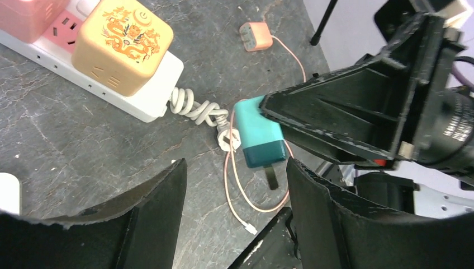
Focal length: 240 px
Does the orange socket block near (x=255, y=35) miss out on being the more distant of it and the short white power strip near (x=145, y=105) from the lens?
Answer: No
Putting the short white power strip and the orange socket block near (x=255, y=35) in a lunchbox without changing their sideways order in the image, on which side does the orange socket block near (x=255, y=35) end up: right or left?
Answer: Right
If someone named the wrong side of the orange socket block near (x=255, y=35) for the short white power strip from the camera's view, which side would a correction say: right or left?
Answer: Left
A robot must accept the correct claim about distance to the camera. Which does it accept: the short white power strip is nearer or the orange socket block near (x=255, y=35) is nearer?
Answer: The short white power strip is nearer
In a top-to-bottom list of what's in the photo, would the orange socket block near (x=255, y=35) be placed ahead of the short white power strip?
Answer: Yes
